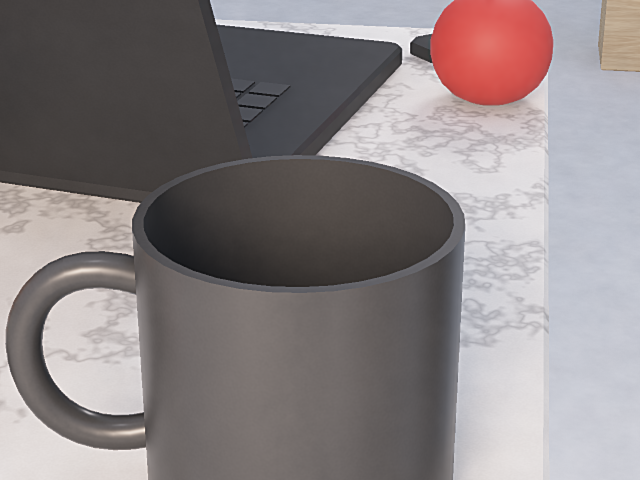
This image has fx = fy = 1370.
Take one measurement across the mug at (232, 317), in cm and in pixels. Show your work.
True size ≈ 12.1 cm
Opposite edges: (8, 317), (460, 317)
Apparent size = 460 − 8 = 452 px
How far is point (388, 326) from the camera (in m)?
0.331
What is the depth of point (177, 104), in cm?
52.7
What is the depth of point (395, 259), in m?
0.399
